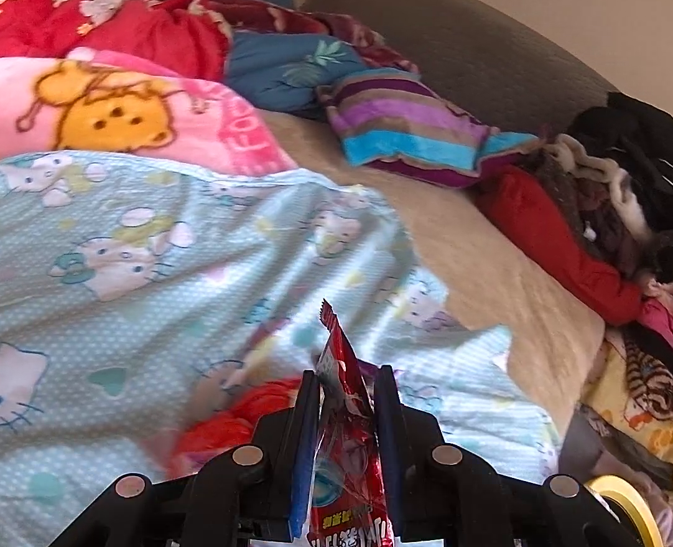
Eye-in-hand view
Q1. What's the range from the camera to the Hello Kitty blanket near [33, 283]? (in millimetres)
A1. 233

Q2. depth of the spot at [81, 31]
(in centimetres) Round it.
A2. 41

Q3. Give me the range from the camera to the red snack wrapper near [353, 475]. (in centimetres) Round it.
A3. 10

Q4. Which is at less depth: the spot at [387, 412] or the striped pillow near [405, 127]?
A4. spot at [387, 412]

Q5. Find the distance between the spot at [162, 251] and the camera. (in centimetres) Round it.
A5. 32

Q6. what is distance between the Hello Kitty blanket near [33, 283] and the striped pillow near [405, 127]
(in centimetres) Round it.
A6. 64

